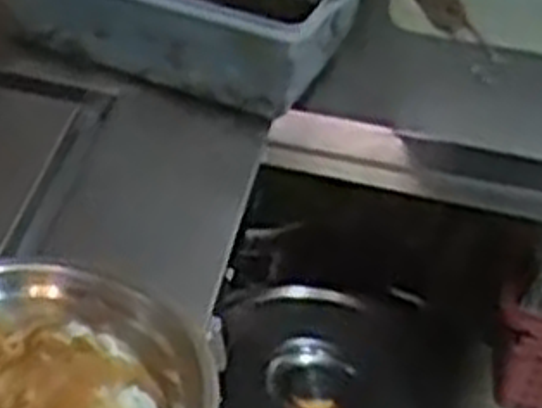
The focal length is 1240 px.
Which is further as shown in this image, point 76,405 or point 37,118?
point 37,118

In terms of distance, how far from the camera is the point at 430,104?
1091 millimetres

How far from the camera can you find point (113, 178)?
105.9 cm

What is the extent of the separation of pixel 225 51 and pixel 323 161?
14.8cm

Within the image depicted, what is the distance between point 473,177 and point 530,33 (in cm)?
14.4

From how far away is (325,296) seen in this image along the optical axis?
59.99 inches

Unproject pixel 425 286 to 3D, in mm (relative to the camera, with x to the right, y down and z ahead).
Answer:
(178, 95, 1474)

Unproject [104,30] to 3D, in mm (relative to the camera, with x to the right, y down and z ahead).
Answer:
(-130, -136, 963)

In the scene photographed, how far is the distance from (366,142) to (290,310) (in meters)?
0.55

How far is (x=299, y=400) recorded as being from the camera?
1.42 m

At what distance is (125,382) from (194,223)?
14.09 inches

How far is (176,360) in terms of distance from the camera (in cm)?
70.8

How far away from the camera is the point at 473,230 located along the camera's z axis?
1370 mm

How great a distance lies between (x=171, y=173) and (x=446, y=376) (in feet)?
2.05

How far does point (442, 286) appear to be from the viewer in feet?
4.81

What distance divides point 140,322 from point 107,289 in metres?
0.03

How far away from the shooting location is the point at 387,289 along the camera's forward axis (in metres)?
1.51

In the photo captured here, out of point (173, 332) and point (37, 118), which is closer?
point (173, 332)

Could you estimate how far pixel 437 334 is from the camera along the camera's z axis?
1.51 metres

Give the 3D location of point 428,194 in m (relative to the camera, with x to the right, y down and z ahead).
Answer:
(0.127, -0.008, 1.028)
